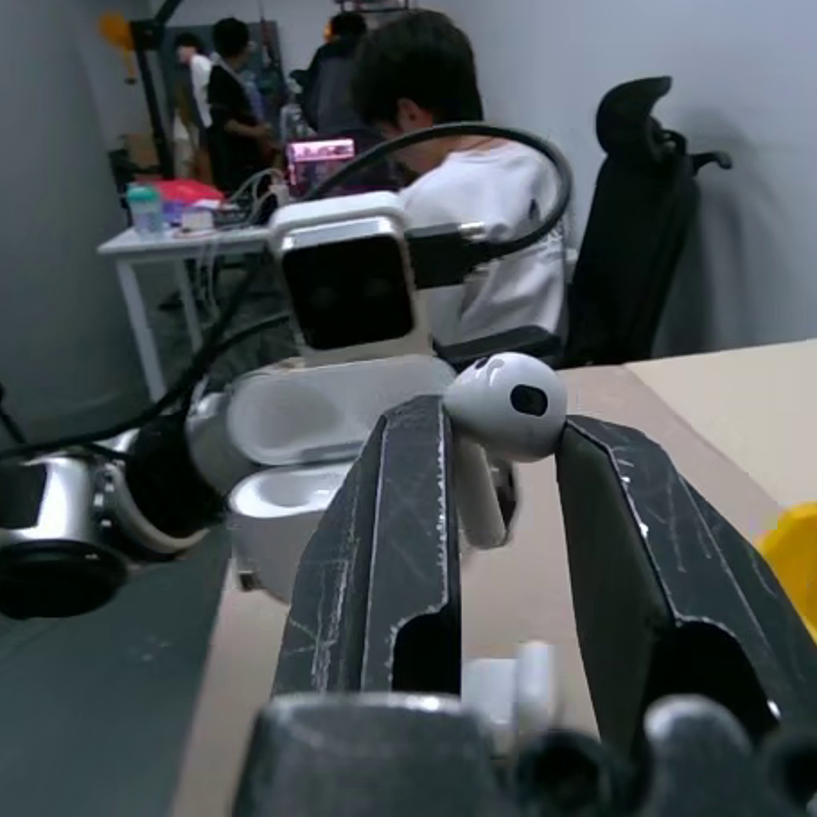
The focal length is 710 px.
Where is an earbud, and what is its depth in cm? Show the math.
Pixel: (507, 403)
Edges: (472, 366), (556, 450)
Apparent size = sqrt((556 - 472)^2 + (450 - 366)^2) = 119 px
Real size ≈ 1.6 cm
Depth = focal length * real size / apparent size = 710 * 1.6 / 119 = 9.5 cm
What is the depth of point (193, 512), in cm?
34.2
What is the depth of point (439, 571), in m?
0.062
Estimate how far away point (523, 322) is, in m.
1.242
